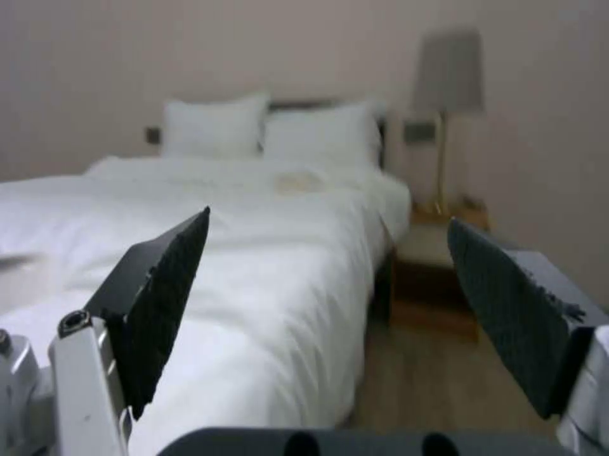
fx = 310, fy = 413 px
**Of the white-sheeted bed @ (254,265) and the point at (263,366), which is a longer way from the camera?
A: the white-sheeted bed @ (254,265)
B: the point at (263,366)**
A

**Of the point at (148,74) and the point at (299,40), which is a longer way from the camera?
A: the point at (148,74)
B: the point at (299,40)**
A

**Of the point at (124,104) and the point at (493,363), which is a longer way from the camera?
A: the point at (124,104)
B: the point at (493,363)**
A

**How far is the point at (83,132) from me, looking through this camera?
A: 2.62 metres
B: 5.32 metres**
A

